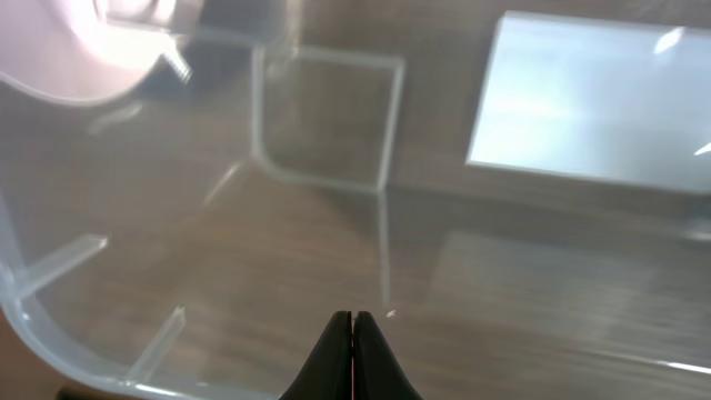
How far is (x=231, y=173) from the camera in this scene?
0.22 meters

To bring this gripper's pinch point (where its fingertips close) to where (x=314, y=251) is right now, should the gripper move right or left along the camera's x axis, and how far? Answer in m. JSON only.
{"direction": "left", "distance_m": 0.026}

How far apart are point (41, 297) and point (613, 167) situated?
0.41 m

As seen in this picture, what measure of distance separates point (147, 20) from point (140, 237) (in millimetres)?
141

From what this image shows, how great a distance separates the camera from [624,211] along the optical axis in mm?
193

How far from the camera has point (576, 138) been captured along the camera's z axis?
0.595ft

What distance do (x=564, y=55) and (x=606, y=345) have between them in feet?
0.61

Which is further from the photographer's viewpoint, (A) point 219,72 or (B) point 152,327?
(B) point 152,327

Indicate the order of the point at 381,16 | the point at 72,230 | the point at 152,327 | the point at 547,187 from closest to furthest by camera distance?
the point at 381,16 < the point at 547,187 < the point at 72,230 < the point at 152,327

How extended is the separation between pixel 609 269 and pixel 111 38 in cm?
30.9

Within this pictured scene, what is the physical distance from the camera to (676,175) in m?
0.18

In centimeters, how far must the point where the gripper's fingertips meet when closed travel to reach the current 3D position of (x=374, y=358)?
2.8

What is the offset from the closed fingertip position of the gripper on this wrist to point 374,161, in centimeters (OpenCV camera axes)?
(1.1, -5.6, 10.7)

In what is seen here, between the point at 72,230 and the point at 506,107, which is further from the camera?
the point at 72,230

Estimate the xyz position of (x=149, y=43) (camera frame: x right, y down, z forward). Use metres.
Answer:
(-0.111, -0.084, 0.192)

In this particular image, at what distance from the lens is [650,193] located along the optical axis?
18.7 centimetres

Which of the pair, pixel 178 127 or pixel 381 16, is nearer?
pixel 381 16

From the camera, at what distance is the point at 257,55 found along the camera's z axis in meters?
0.19

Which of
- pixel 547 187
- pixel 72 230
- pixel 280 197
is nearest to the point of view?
pixel 547 187

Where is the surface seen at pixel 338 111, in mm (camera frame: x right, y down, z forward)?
(-10, -48, 193)

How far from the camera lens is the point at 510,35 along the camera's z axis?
0.17 meters

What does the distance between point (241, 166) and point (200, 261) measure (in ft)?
0.27

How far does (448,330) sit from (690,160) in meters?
0.16

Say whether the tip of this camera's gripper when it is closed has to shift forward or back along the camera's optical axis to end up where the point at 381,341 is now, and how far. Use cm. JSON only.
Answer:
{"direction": "back", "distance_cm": 2.1}

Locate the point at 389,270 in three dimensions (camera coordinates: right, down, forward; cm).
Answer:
(2.1, 4.5, 23.1)

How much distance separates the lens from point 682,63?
161mm

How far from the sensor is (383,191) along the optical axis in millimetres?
209
